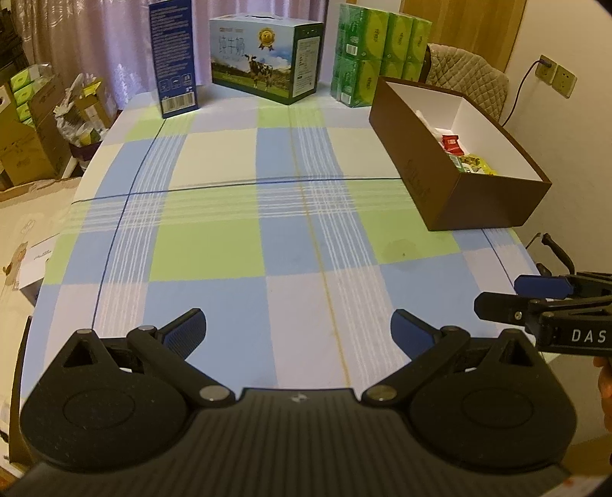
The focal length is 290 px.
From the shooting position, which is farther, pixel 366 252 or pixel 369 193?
pixel 369 193

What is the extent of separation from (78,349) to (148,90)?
70.24 inches

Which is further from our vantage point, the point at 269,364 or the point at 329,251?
the point at 329,251

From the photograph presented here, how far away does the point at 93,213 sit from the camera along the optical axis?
38.4 cm

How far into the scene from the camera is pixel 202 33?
3.698 ft

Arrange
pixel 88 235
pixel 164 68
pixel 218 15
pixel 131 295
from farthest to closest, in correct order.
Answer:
pixel 218 15, pixel 164 68, pixel 88 235, pixel 131 295

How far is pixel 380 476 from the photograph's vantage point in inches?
1.41

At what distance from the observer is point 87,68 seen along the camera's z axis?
1.073 metres

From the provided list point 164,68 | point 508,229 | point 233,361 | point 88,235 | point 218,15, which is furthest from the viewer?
point 218,15

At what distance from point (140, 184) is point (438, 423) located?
0.509 meters

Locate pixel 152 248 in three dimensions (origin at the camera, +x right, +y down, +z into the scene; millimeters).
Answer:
(-200, 8, 355)

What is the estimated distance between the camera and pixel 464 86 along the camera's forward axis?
732mm

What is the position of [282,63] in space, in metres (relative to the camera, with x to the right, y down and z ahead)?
(-0.038, -0.404, 0.553)

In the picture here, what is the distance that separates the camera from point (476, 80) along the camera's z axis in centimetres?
72.0

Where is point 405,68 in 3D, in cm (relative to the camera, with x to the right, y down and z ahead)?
(28.4, -46.3, 62.1)

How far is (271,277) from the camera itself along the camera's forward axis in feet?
1.128

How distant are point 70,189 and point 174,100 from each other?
621mm

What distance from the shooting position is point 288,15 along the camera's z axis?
1165mm

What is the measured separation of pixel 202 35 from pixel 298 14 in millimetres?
514

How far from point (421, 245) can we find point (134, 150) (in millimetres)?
556

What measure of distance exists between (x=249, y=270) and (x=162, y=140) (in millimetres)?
368

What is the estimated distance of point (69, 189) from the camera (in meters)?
0.794

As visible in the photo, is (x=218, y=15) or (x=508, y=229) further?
(x=218, y=15)
